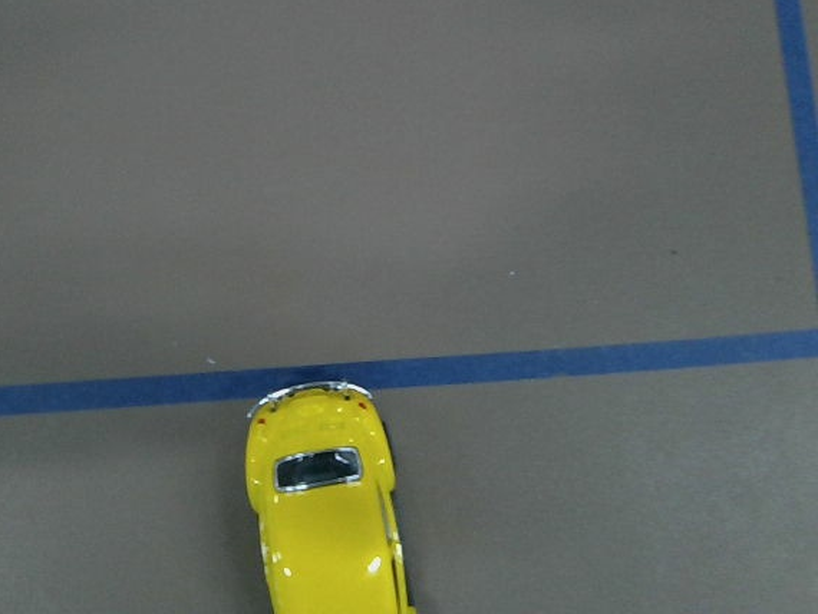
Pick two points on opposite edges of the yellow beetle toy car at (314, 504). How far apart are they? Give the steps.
True span: about 3.9 cm
Opposite edges: (257, 513), (391, 493)
Span in the image = sqrt((391 - 257)^2 + (513 - 493)^2) = 135 px
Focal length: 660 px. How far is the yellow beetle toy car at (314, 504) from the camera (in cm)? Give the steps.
Depth = focal length * true span / span in the image = 660 * 3.9 / 135 = 19.1 cm
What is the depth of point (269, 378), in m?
0.23
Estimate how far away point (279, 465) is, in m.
0.19
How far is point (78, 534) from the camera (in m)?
0.22
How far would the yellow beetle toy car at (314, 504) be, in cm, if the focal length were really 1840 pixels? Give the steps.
Depth = focal length * true span / span in the image = 1840 * 3.9 / 135 = 53.2 cm
